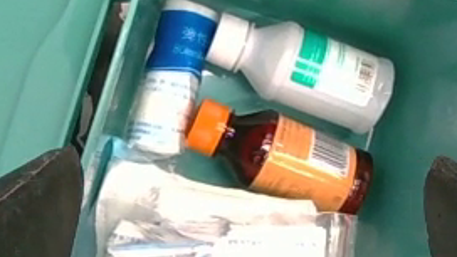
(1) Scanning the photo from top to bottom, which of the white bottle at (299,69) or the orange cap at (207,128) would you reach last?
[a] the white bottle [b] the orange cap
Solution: b
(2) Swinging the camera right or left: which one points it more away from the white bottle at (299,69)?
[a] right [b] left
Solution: b
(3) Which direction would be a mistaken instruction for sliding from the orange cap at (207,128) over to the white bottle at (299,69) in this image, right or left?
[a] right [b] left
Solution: b
